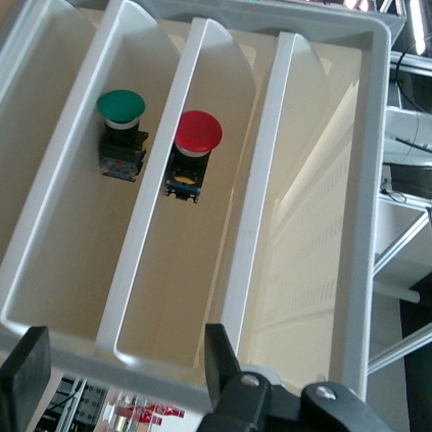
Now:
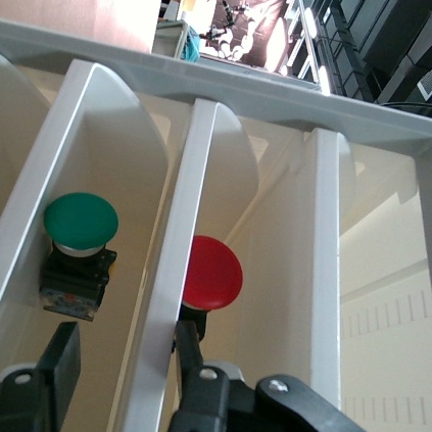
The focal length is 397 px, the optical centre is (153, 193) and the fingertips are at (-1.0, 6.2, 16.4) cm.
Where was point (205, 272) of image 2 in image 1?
[198, 132]
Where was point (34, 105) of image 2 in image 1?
[88, 34]
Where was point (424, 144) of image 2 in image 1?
[365, 37]
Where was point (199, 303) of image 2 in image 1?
[194, 149]
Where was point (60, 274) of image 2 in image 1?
[110, 144]
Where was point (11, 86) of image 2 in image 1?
[74, 22]
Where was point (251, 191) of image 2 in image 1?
[250, 92]
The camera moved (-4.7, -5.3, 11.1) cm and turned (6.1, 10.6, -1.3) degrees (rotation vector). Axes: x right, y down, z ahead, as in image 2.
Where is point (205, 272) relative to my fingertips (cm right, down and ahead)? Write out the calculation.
Same point in image 1: (198, 132)
Lens distortion: small
Without the rotation = (198, 132) rotated by (-6.1, -10.6, 1.3) degrees = (125, 175)
Disparity in y = 175 - 272 = -97 px
Pixels from centre = 175 - 193 = -18 px
Depth = (focal length * move down - pixels from centre * move ahead) / disparity = (397 * (-5.3) - (-18) * 11.1) / (-97) = (-2104.1 - (-199.8)) / (-97) = -1904.3 / (-97) = 19.6 cm
Right of the camera = (x - centre x) * depth / focal length = (205 - 153) * 19.6 / 397 = 2.6 cm
Down from the camera = (y - centre y) * depth / focal length = (272 - 193) * 19.6 / 397 = 3.9 cm
From the fingertips = (right, down, depth) - fingertips = (2.6, 3.9, 19.6) - (-1.0, 6.2, 16.4) = (3.6, -2.3, 3.2) cm
Between the fingers? no
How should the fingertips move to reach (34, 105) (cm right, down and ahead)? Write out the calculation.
Same point in image 1: (88, 34)
Lens distortion: small
Without the rotation = (88, 34) rotated by (-6.1, -10.6, 1.3) degrees = (16, 73)
Disparity in y = 73 - 105 = -32 px
Pixels from centre = 73 - 193 = -120 px
Depth = (focal length * move down - pixels from centre * move ahead) / disparity = (397 * (-5.3) - (-120) * 11.1) / (-32) = (-2104.1 - (-1332)) / (-32) = -772.1 / (-32) = 24.1 cm
Right of the camera = (x - centre x) * depth / focal length = (34 - 153) * 24.1 / 397 = -7.2 cm
Down from the camera = (y - centre y) * depth / focal length = (105 - 193) * 24.1 / 397 = -5.3 cm
From the fingertips = (right, down, depth) - fingertips = (-7.2, -5.3, 24.1) - (-1.0, 6.2, 16.4) = (-6.2, -11.5, 7.7) cm
Between the fingers? no
